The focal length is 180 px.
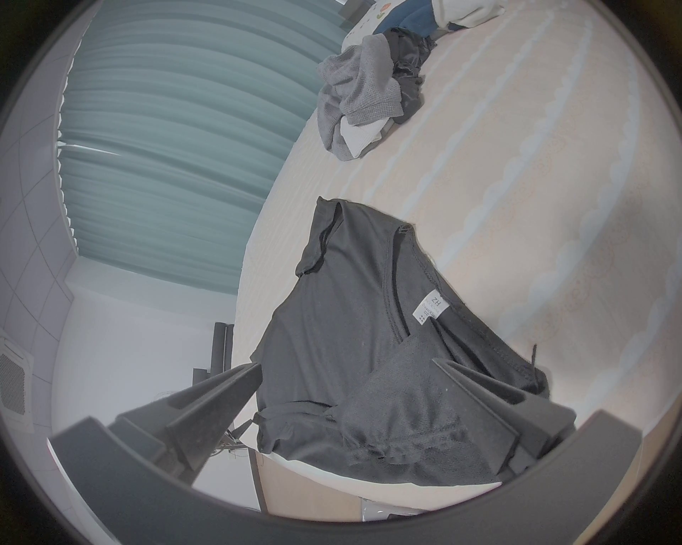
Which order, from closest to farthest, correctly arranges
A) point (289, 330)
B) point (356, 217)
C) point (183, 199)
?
point (356, 217) → point (289, 330) → point (183, 199)

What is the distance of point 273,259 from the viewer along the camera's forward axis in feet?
2.058

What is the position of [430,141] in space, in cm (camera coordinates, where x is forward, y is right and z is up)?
(18.2, 11.1, 16.1)

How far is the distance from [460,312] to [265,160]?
1.628 meters

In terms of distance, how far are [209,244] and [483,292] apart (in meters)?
2.253

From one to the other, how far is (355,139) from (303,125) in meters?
1.264

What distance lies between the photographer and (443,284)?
0.471 feet

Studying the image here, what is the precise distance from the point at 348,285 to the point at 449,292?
12.6cm

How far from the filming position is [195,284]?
2107 mm

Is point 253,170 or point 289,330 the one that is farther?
point 253,170

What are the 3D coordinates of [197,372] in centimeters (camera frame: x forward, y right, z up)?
(164.5, -166.0, -116.0)

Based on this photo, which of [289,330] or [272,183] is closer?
[289,330]

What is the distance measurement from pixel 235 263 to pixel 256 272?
1.479 m

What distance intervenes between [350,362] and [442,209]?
194mm

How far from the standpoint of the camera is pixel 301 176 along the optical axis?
623 mm

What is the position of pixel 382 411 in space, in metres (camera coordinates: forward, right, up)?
(0.147, 0.040, -0.131)

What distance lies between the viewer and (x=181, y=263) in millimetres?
1794

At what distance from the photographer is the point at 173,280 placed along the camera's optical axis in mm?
1927

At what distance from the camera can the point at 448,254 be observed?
14.8 cm

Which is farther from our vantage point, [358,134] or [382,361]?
[358,134]

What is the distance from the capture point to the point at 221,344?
6.592 ft

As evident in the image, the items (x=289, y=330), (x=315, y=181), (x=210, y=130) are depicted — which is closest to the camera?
(x=289, y=330)

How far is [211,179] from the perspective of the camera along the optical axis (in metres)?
1.246
